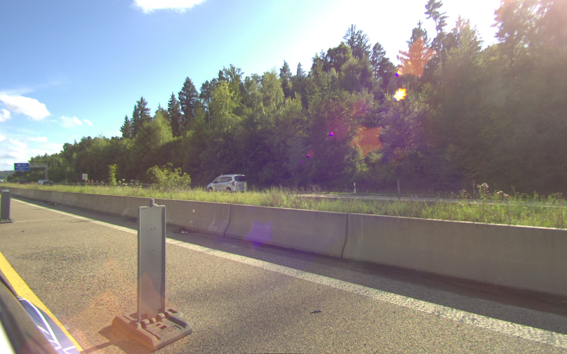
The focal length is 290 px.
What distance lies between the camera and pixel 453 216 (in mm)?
4803

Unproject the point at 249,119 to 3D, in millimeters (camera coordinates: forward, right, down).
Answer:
(37147, -3722, -6995)

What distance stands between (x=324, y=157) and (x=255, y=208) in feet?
86.8

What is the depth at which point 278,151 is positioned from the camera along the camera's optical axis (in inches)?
1531

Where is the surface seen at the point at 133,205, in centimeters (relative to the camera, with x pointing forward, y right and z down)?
(1186, -584, 117)

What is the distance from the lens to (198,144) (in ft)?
162

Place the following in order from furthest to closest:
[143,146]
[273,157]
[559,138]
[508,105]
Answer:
[143,146] → [273,157] → [508,105] → [559,138]

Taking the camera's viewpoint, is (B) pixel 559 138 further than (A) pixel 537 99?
No

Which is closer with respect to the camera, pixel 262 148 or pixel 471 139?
pixel 471 139

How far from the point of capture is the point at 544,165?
20219 mm

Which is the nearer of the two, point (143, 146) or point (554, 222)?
point (554, 222)

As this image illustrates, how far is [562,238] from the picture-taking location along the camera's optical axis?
362cm

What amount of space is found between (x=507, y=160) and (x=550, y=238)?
74.2ft

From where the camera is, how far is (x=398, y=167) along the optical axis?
27696mm

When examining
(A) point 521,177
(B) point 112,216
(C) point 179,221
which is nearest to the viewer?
(C) point 179,221

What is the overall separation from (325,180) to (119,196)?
2281cm

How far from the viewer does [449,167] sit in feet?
77.6

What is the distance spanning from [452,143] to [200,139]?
1489 inches

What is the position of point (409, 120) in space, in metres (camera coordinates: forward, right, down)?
(28.25, 12.52, -5.14)

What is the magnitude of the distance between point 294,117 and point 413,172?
13582 millimetres

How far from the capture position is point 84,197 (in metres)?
16.5

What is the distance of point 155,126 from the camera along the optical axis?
58.4m

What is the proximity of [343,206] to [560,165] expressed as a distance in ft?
66.0
